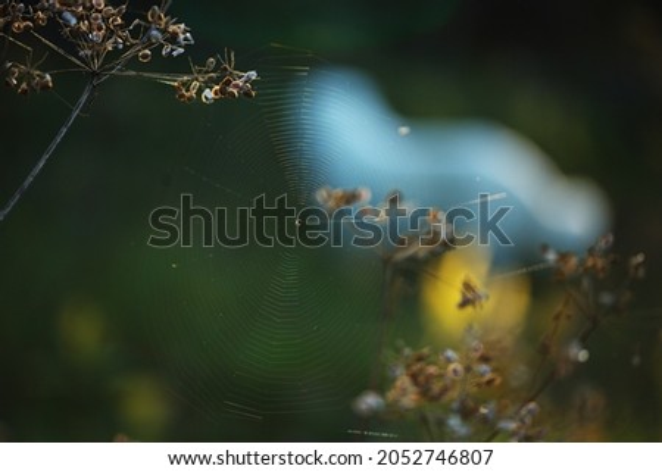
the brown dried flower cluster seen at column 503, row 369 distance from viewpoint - 0.752 metres
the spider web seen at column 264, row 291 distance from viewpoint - 0.833 metres
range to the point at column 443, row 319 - 0.823 metres
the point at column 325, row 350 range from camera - 0.833 metres
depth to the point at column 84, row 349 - 0.840 metres
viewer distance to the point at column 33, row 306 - 0.842 metres
